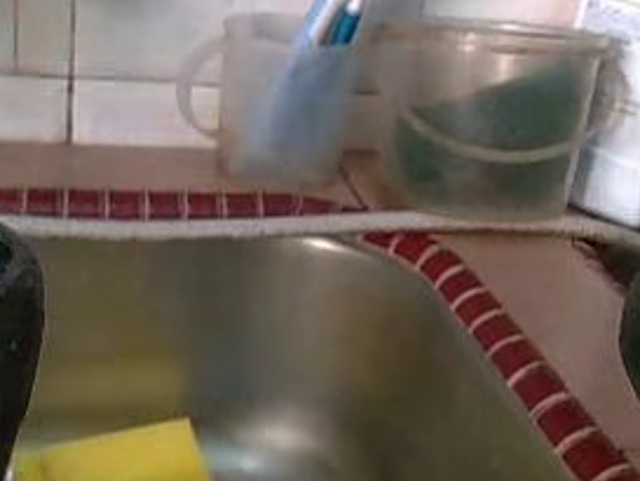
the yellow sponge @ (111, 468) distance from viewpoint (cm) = 46.8
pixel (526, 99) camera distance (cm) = 43.6
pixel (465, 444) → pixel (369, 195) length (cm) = 14.3
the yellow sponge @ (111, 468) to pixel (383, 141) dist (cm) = 21.0
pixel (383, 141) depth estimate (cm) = 46.9
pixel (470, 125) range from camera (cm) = 43.8
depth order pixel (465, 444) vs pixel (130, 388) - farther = pixel (130, 388)
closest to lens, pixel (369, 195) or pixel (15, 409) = pixel (15, 409)
